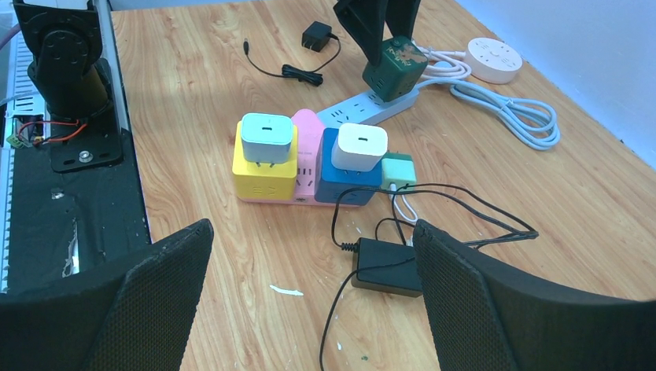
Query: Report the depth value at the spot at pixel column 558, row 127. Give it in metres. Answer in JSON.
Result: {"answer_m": 0.504}
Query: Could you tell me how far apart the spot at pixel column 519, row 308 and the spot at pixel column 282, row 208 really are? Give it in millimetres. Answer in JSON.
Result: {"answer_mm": 335}
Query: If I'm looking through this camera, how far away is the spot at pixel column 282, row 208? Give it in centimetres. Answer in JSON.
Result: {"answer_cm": 39.0}
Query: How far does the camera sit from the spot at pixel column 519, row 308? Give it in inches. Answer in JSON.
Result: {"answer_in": 2.6}
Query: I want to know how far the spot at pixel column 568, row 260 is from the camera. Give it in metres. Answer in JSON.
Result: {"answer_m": 0.406}
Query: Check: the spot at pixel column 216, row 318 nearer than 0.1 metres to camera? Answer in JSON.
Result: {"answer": false}
